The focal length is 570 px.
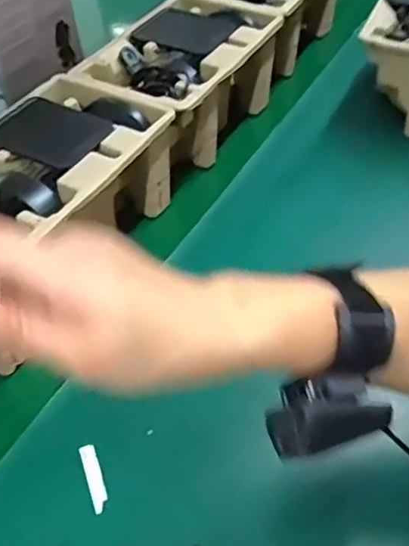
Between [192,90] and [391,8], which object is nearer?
[192,90]

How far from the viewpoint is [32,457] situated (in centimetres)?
43.7

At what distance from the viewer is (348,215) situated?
72.5 cm

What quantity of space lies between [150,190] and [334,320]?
373mm

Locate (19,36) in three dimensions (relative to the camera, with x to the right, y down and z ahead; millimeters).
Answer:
(-207, -262, 693)

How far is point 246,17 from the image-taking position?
720 millimetres

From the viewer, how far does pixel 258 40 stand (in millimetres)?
670

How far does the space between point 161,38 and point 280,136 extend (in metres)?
0.17

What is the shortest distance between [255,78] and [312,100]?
0.245ft

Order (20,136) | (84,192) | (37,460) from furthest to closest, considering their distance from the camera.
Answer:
(20,136) → (84,192) → (37,460)

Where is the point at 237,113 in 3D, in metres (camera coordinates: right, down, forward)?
(0.043, -0.201, 0.757)

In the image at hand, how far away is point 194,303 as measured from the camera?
25.5 cm

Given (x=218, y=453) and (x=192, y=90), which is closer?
(x=218, y=453)

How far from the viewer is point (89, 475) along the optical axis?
0.42 m

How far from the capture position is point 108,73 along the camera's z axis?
2.105ft

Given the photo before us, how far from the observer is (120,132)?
55.0 cm

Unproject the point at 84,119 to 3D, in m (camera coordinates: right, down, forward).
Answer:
(-0.113, -0.143, 0.571)

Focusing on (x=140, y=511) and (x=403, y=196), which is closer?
(x=140, y=511)

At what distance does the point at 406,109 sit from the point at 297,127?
12.5cm

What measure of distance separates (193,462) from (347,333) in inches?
9.48

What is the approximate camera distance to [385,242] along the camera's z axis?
730mm

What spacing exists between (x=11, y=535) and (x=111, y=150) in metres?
0.33

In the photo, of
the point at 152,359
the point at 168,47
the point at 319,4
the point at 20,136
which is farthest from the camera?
the point at 319,4
